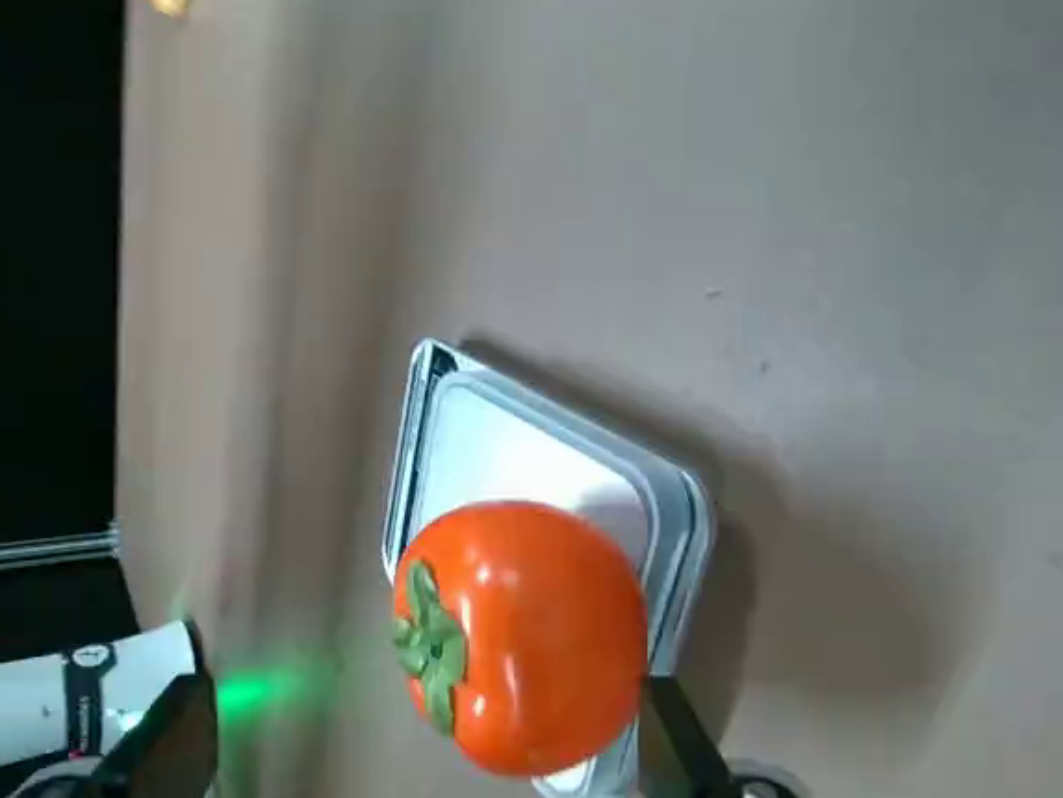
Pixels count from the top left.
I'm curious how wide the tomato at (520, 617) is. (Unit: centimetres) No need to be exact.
About 8 cm

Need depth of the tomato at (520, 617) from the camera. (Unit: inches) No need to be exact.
About 8 in

